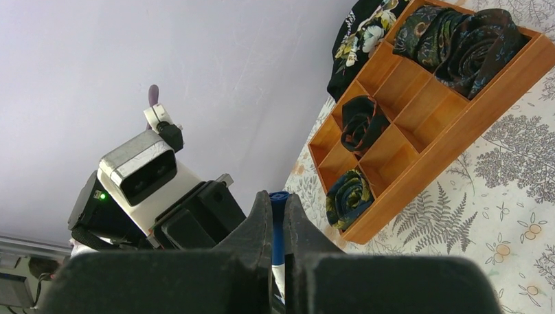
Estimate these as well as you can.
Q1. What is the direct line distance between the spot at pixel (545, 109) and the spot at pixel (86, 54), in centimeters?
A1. 76.8 centimeters

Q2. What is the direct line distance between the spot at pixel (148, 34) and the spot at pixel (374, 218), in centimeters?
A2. 58.9 centimeters

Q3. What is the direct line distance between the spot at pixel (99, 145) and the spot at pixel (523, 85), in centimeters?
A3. 77.3 centimeters

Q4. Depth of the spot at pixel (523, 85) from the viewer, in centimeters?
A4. 33.3 centimeters

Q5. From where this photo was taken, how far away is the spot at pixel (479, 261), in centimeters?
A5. 31.9 centimeters

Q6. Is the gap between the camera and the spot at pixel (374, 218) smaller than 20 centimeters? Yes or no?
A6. no

